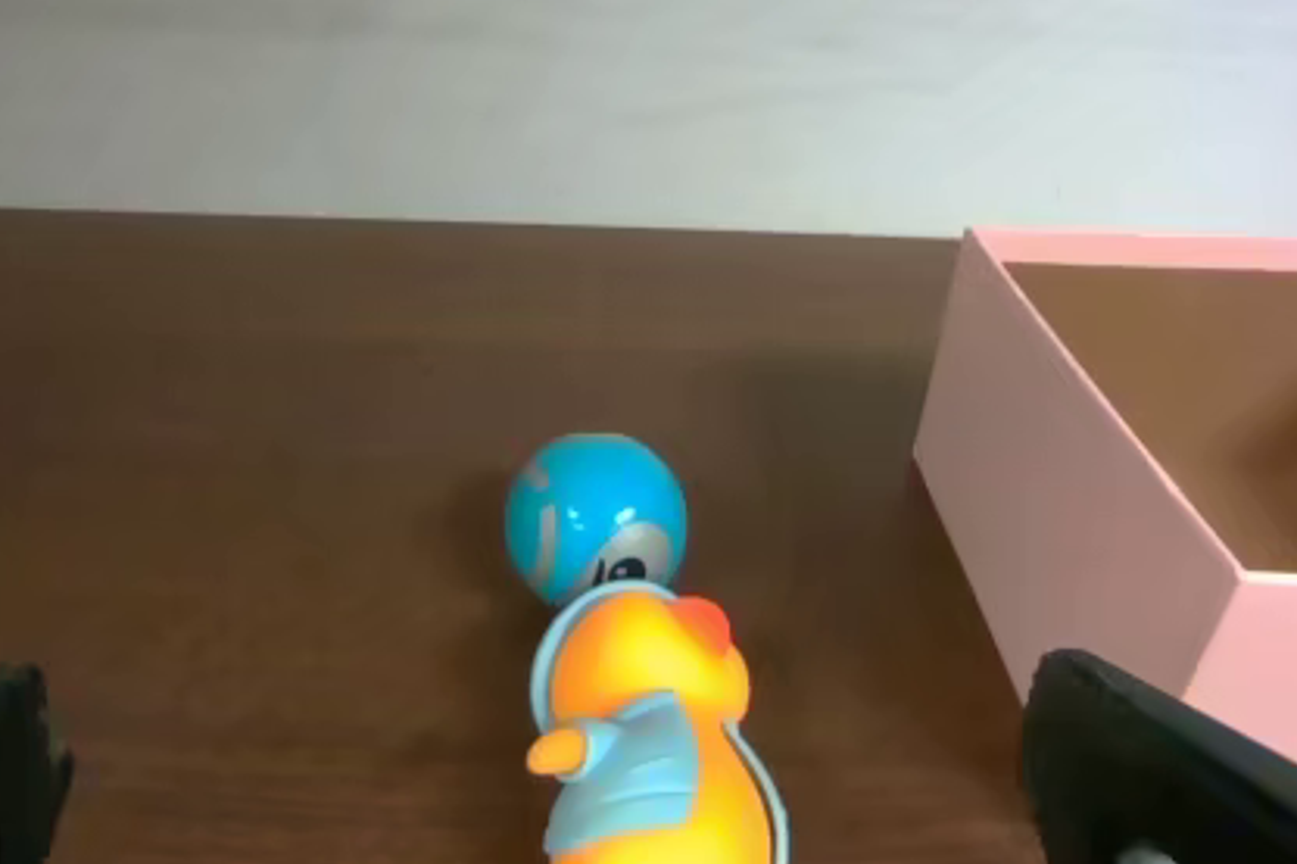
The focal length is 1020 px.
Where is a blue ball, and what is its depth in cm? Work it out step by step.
Position in the image: (593, 500)
Endpoints: (506, 519), (684, 519)
Size in pixels = 684 - 506 = 178 px
Physical size ≈ 5.7 cm
Depth = focal length * physical size / size in pixels = 1020 * 5.7 / 178 = 32.7 cm
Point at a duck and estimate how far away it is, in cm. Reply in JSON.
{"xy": [668, 828], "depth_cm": 22.2}
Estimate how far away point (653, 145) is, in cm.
60.8
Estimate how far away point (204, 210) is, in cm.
65.0
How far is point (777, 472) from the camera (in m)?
0.415
